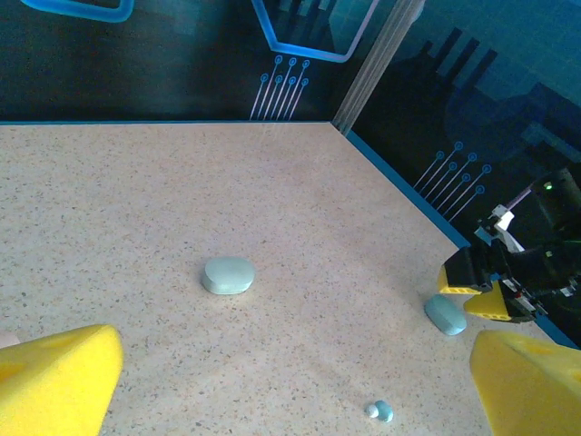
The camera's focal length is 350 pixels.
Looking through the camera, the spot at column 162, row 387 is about 32 centimeters away.
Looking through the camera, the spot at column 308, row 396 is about 36 centimeters away.
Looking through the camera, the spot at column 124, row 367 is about 31 centimeters away.
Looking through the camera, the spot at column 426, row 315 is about 52 centimeters away.
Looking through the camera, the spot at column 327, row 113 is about 88 centimeters away.
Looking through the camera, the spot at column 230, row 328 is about 38 centimeters away.
